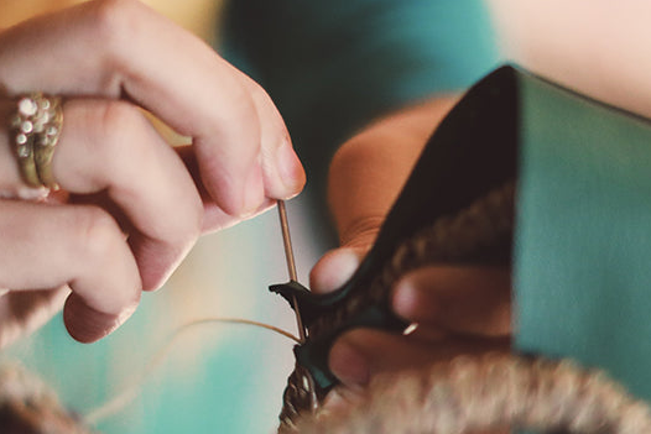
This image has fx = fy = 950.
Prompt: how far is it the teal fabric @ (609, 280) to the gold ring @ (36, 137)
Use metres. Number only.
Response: 0.113

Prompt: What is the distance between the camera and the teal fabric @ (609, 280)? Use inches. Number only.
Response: 6.2

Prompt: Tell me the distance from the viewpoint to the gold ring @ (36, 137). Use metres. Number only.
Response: 0.188

